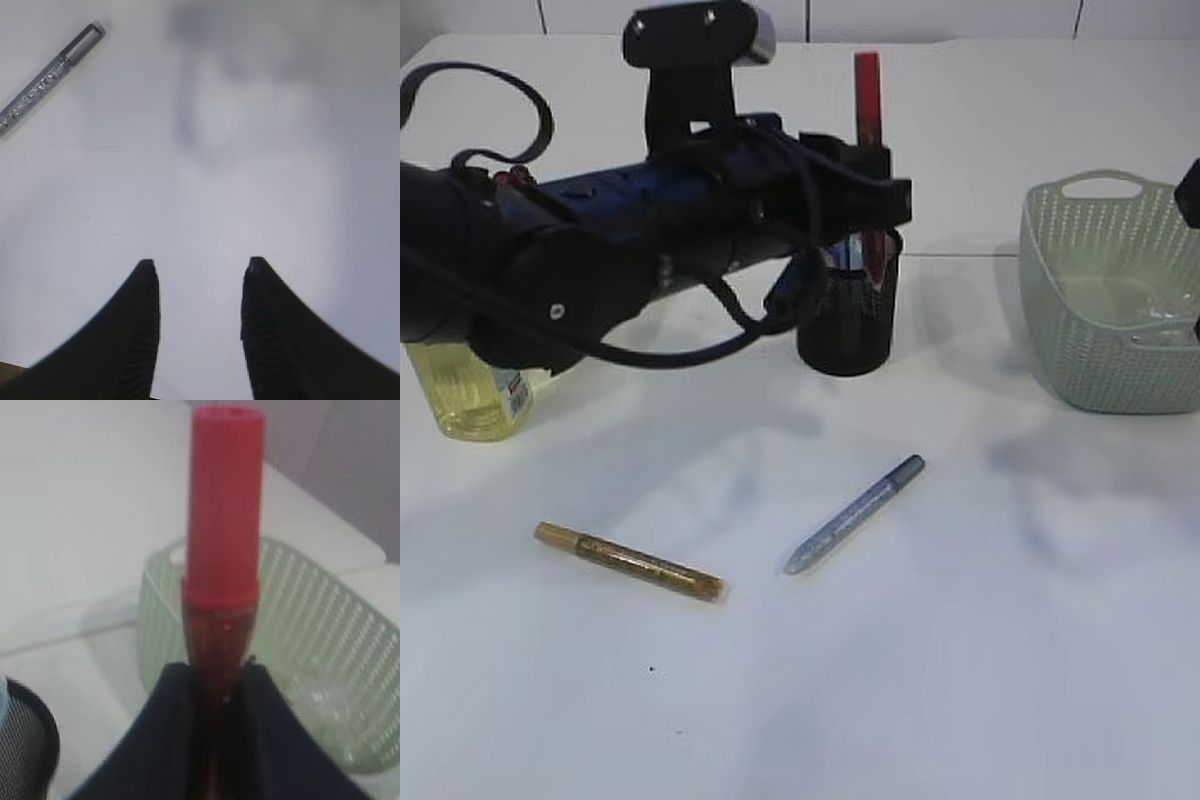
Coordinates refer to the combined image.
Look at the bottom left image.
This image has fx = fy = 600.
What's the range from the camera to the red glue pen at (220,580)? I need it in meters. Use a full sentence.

The red glue pen at (220,580) has a depth from the camera of 0.100 meters.

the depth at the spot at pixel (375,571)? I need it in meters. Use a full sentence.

The camera sees the spot at pixel (375,571) at a depth of 0.694 meters.

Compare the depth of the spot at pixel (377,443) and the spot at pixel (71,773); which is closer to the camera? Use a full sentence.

Weighing the spot at pixel (377,443) against the spot at pixel (71,773) for camera distance, the nearer is the spot at pixel (71,773).

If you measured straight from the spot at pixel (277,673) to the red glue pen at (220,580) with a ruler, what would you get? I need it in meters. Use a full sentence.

The 3D distance between the spot at pixel (277,673) and the red glue pen at (220,580) comes to 0.410 meters.

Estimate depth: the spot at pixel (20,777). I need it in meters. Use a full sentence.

The distance between the lens and the spot at pixel (20,777) is 0.274 meters.

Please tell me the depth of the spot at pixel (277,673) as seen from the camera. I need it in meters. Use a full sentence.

The picture puts the spot at pixel (277,673) at a depth of 0.500 meters.

